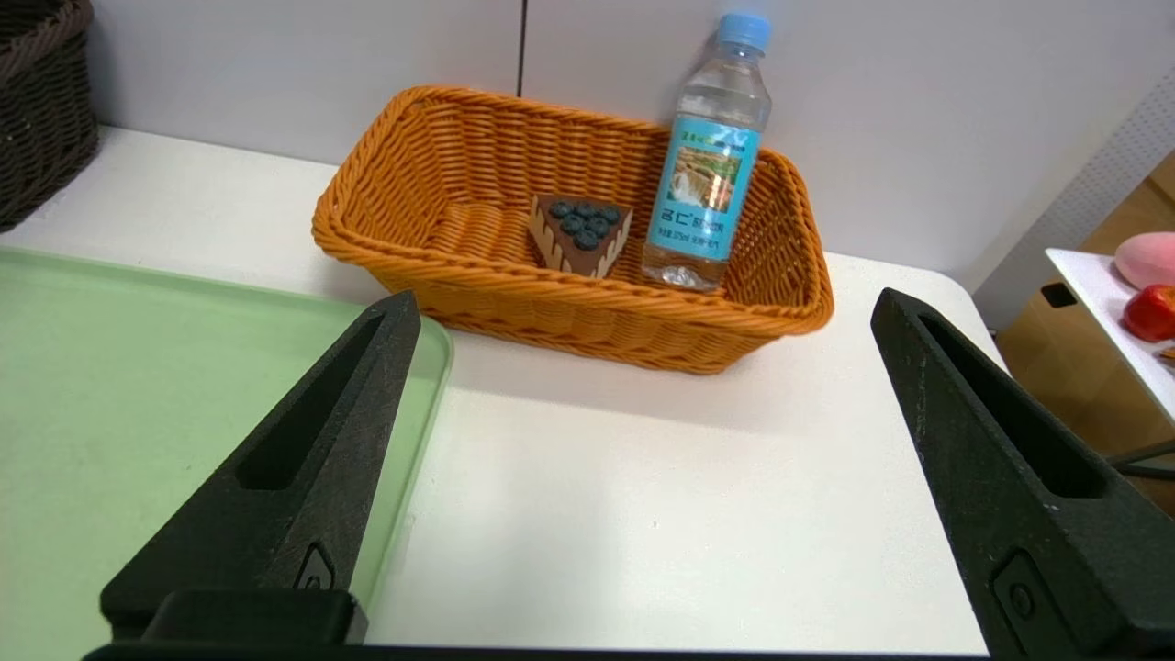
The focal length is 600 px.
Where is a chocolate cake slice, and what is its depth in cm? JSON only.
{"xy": [581, 226], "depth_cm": 38.9}
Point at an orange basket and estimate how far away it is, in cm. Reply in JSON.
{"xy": [422, 214], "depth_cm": 43.0}
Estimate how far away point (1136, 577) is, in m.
0.07
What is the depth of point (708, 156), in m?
0.37
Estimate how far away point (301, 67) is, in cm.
43.9
